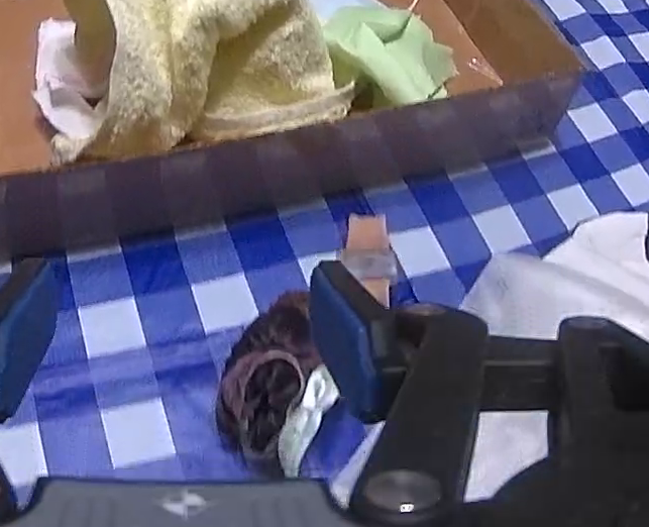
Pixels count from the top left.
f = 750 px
Q1. Depth estimate for the spot at pixel (345, 459), please. Measure in millimetres.
A1. 331 mm

Q2. Range to the spot at pixel (73, 342)? Measure in millimetres.
A2. 334 mm

Q3. Is the spot at pixel (11, 98) at less than 800 mm from the camera? Return a boolean.
A3. true

Q4. Looking at this photo, is the spot at pixel (407, 387) or the spot at pixel (339, 33) farther from where the picture was taken?
A4. the spot at pixel (339, 33)

Q5. camera to the spot at pixel (101, 19) distance pls
Measure in millimetres.
A5. 339 mm

Q6. What's the camera depth reading for the spot at pixel (326, 174)? Measure in millimetres.
A6. 385 mm

